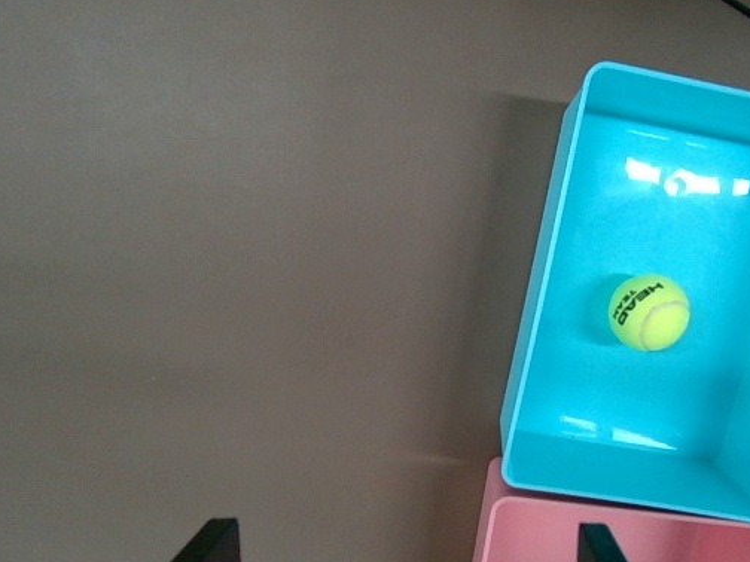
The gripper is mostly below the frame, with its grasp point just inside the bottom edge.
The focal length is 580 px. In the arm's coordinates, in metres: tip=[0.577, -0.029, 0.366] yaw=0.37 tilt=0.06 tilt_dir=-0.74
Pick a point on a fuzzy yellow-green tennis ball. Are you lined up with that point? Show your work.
Fuzzy yellow-green tennis ball: at (648, 305)
Where the gripper would land: (424, 325)
Gap right in the image ~ 0.182 m
Gap up in the image ~ 0.024 m
Image right, in the arm's axes = (cos(yaw), sin(yaw)) = (cos(0.37), sin(0.37)) = (0.932, 0.362)
Image up, in the arm's axes = (-sin(yaw), cos(yaw)) = (-0.362, 0.932)
Move = gap right * image right + gap up * image up = 0.182 * (0.932, 0.362) + 0.024 * (-0.362, 0.932) = (0.161, 0.088) m
Goal = tip + move = (0.577, -0.029) + (0.161, 0.088) = (0.738, 0.059) m
Length of the move = sqrt(0.161**2 + 0.088**2) = 0.183 m
Lined up (within 0.02 m)? 0.183 >= 0.02, so no
